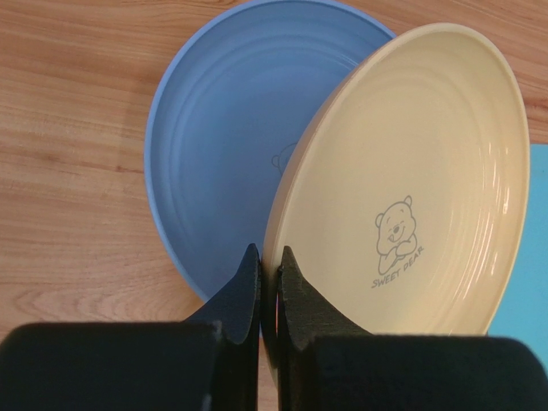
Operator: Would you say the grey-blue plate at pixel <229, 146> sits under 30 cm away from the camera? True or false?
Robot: True.
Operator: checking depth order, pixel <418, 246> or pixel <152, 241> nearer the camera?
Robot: Pretty sure it's pixel <418, 246>.
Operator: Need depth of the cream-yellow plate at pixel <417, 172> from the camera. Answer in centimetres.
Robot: About 17.7 cm.
